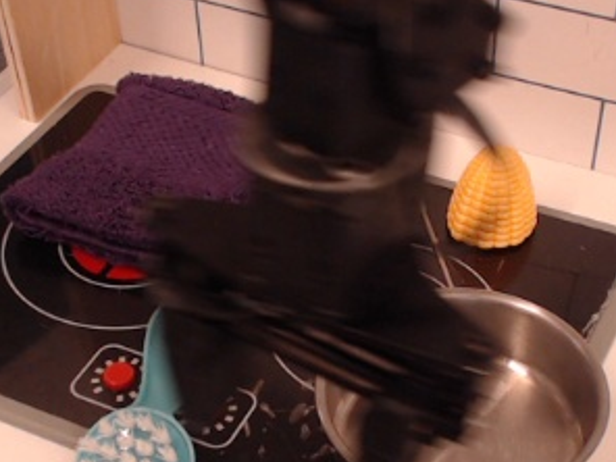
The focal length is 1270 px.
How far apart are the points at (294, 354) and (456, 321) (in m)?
0.047
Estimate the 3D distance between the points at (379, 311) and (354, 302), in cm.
0.7
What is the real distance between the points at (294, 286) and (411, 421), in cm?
4.4
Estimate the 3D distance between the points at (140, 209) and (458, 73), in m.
0.097
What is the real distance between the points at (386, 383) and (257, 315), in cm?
4.0
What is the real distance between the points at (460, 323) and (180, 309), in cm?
7.4
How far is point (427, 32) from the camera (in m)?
0.256
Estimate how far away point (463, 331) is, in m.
0.307
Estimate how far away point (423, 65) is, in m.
0.262
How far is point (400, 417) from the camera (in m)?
0.309
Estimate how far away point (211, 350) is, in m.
0.350
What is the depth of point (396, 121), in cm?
28.2
